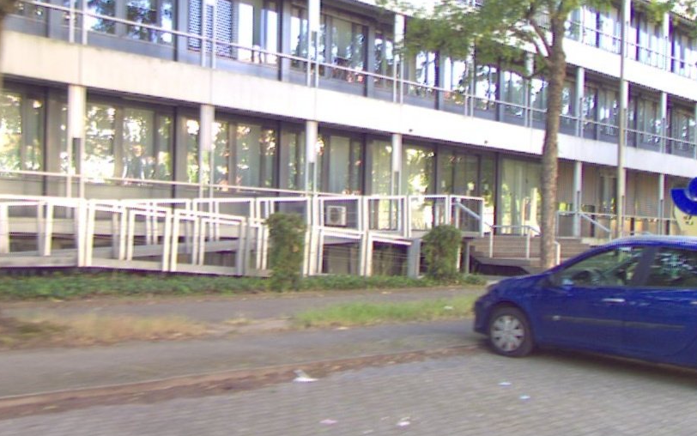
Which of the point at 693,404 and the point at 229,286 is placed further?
the point at 229,286

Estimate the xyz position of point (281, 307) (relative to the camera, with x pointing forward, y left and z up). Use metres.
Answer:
(13.71, 1.10, -1.39)

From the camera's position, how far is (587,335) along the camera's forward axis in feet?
33.0

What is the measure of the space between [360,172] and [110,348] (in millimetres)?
19088

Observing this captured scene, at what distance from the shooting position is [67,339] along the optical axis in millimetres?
8748

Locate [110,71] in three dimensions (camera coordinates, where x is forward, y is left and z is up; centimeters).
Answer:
(1891, 542, 321)

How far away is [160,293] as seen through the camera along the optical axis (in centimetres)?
1459

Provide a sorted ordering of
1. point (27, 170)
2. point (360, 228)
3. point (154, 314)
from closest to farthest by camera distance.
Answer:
point (154, 314) < point (27, 170) < point (360, 228)

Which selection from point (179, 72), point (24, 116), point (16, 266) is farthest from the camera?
point (179, 72)

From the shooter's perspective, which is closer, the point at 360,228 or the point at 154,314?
the point at 154,314

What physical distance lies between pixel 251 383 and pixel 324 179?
18.5 m

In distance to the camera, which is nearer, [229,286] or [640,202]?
[229,286]

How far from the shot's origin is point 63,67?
59.2 feet

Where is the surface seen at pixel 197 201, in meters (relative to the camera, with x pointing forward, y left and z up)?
(18.36, 3.31, 0.36)

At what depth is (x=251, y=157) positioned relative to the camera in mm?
23857

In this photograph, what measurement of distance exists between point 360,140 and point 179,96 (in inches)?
323

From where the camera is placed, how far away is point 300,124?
25198mm

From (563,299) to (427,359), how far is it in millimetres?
1733

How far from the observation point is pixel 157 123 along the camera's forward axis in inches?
846

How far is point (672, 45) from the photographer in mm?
40971

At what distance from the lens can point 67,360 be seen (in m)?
7.85

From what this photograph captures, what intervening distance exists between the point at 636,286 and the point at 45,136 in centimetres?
1397

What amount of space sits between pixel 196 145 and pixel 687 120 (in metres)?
33.8
